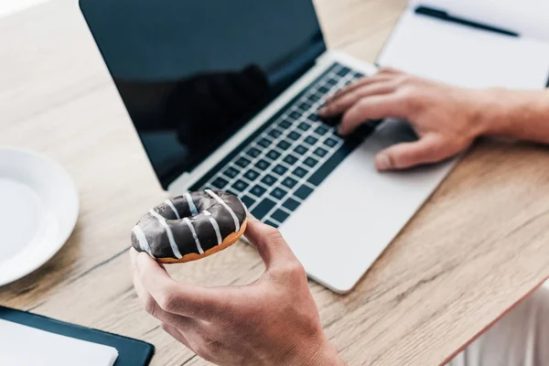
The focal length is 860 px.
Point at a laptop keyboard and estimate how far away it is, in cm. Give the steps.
Pixel: (286, 154)
Edges: (242, 201), (361, 75)
Size in pixels = √((361 - 242)² + (201 - 75)²) = 173 px
Physical size ≈ 19.7 cm
Depth = focal length × physical size / size in pixels = 860 × 19.7 / 173 = 97.9 cm
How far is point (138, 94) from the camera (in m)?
0.886
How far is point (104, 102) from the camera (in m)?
1.079
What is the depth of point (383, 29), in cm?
117.0
